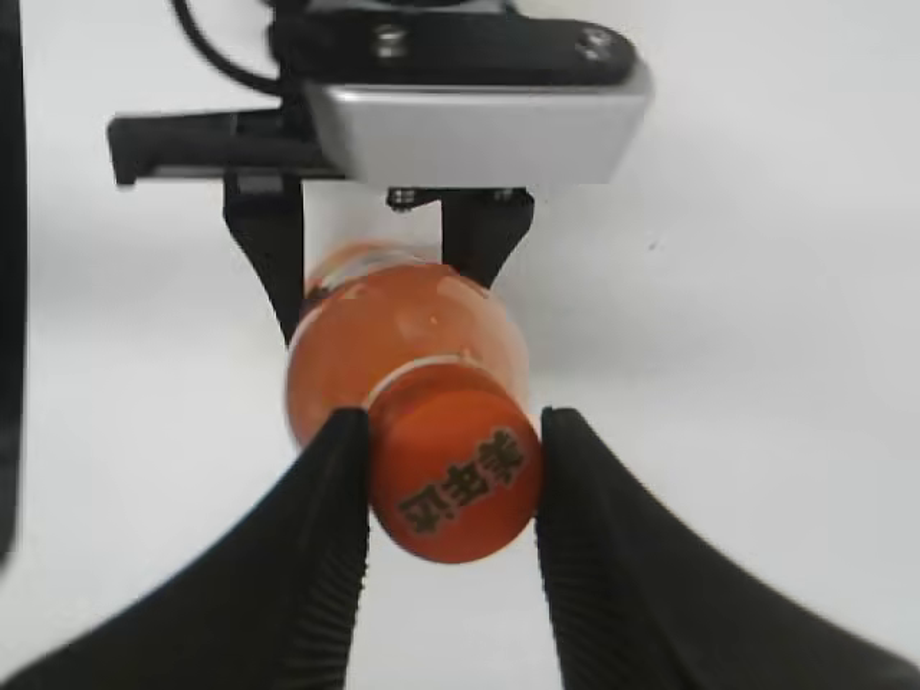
Prompt: How far is the orange cap near (454, 479) from the end effector fingertips? Roughly is fine.
Response: about 11mm

